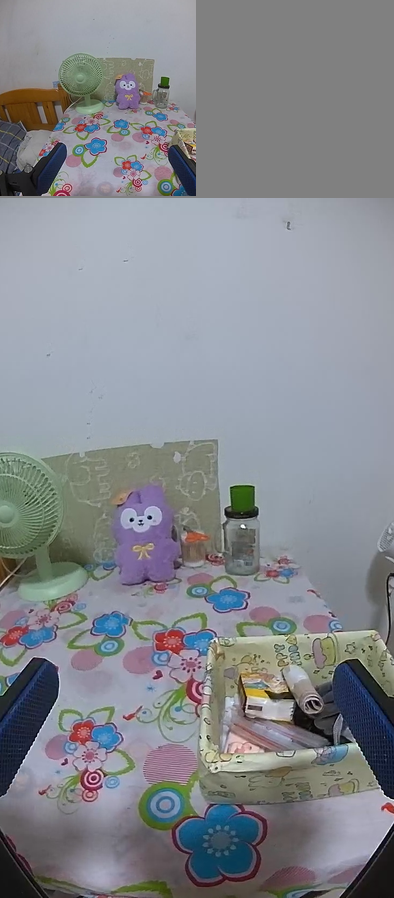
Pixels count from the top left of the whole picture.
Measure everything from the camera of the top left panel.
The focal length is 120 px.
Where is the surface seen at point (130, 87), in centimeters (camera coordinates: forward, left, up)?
(68.3, -18.2, 6.3)

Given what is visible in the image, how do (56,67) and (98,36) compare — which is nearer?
(98,36)

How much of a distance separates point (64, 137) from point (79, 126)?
0.097m

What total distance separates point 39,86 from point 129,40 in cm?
69.4

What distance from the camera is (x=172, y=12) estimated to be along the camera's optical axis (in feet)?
1.823

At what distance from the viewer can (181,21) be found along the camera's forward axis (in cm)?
56.5

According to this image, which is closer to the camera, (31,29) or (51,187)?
(51,187)

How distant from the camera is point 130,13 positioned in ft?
2.002

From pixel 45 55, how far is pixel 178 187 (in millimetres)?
960

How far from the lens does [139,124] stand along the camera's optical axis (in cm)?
53.2

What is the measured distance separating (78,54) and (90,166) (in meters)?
0.452

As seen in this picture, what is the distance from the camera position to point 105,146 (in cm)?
42.1

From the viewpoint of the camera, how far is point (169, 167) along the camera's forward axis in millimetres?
283

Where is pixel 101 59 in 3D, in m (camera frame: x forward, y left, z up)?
(0.741, -0.017, 0.239)

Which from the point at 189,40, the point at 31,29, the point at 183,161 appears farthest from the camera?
the point at 31,29

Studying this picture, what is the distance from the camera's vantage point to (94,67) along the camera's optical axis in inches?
21.59

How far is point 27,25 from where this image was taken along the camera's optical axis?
0.678m
